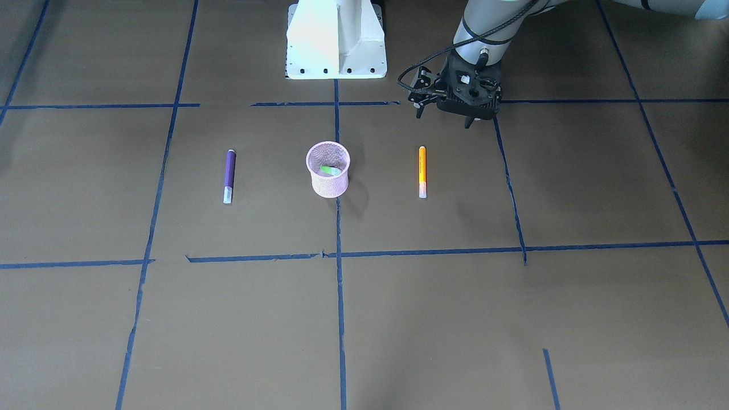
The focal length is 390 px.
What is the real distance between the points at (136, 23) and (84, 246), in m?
0.639
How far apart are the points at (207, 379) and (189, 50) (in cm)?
81.8
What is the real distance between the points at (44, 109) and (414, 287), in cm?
97.2
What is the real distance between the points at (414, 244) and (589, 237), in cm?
39.4
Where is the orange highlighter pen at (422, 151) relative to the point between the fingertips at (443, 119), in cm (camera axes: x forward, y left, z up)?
21.9, 0.6, -2.6
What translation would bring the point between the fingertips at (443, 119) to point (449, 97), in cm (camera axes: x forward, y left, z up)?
-17.7, 2.6, -0.9
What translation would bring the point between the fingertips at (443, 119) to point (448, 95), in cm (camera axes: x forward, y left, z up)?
-17.7, 2.8, -0.7
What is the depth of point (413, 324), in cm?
78.2
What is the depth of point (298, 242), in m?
0.839
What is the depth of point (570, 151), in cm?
96.8
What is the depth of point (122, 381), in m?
0.721
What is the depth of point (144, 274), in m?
0.803
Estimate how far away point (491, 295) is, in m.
0.812
